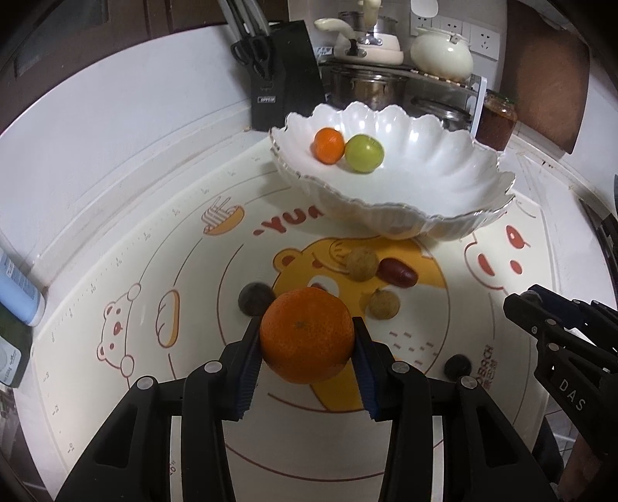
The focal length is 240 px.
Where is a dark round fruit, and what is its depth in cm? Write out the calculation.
Pixel: (255, 299)
Opposite edges: (244, 313), (266, 283)
Apparent size = √((266 - 244)² + (313 - 283)²) = 37 px
Real size ≈ 2.7 cm
Distance from the camera = focal length · real size / apparent size = 240 · 2.7 / 37 = 17.5 cm
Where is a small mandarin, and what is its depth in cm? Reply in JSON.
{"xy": [328, 146], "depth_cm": 26.7}
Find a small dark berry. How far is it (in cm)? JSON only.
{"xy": [457, 367], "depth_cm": 12.8}
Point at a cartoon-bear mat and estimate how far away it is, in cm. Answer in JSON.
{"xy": [155, 278], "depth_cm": 20.4}
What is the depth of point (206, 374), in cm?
6.8
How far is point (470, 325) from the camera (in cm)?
15.7
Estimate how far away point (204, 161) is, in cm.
35.4
